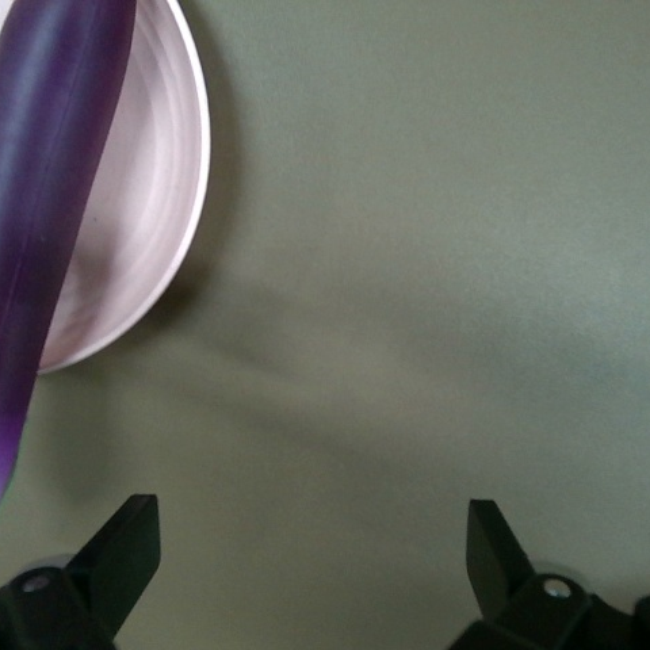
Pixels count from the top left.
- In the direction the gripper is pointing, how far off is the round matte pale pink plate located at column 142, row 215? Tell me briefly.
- Around 6.4 cm forward.
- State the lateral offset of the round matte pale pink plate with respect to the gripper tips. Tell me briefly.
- 7.5 cm to the left, roughly.
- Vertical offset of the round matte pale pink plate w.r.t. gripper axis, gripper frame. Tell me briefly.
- 10.5 cm up.
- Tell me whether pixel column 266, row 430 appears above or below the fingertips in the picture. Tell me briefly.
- In the picture, pixel column 266, row 430 is above the fingertips.
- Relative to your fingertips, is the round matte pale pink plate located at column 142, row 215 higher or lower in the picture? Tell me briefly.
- In the picture, the round matte pale pink plate located at column 142, row 215 appears higher than the fingertips.
